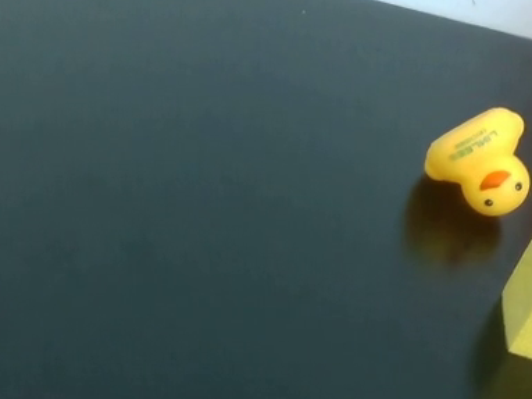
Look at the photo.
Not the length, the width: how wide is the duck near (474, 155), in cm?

4.5 cm

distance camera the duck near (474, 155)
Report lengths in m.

0.390 m

